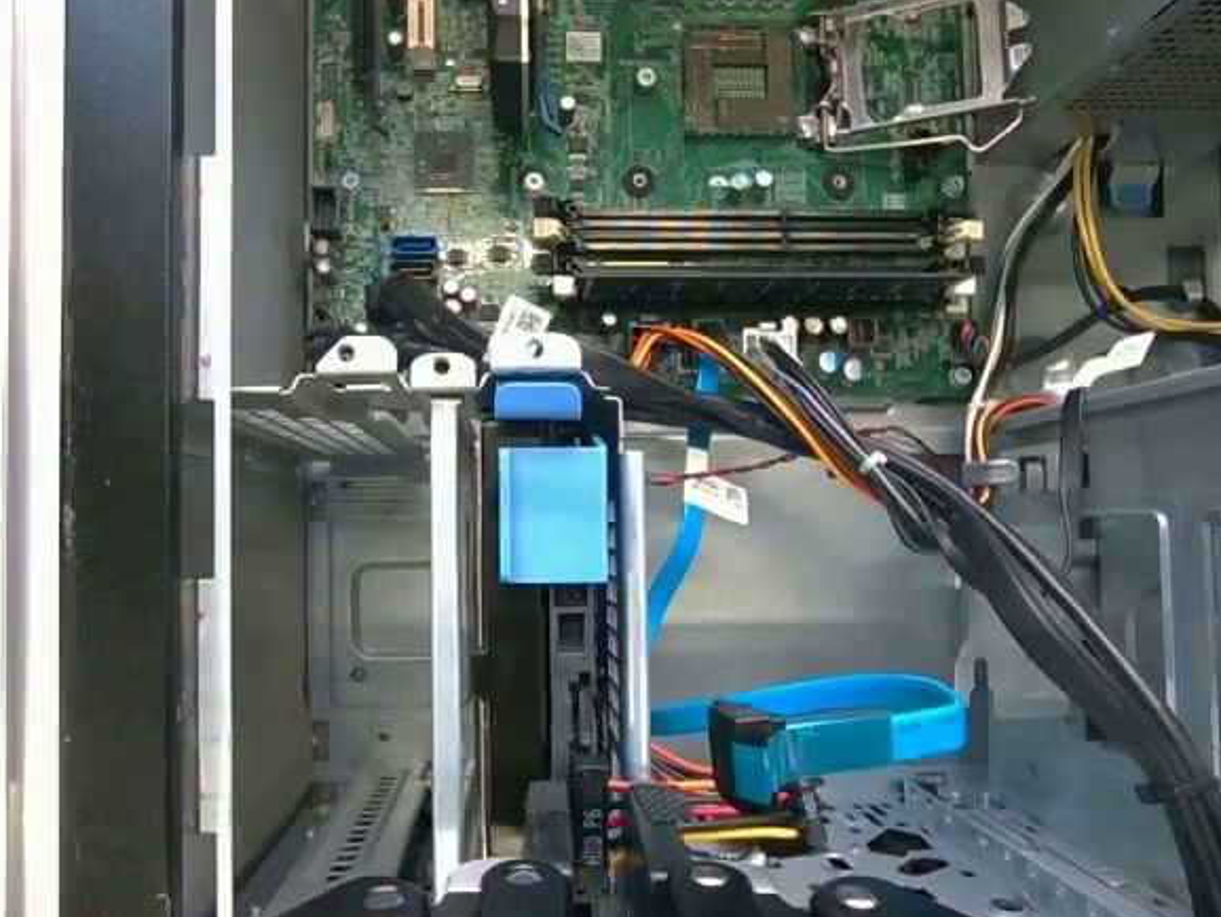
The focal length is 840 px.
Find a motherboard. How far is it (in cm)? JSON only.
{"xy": [594, 151], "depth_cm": 30.7}
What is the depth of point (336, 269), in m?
0.298
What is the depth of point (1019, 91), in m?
0.288
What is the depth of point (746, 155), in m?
0.309
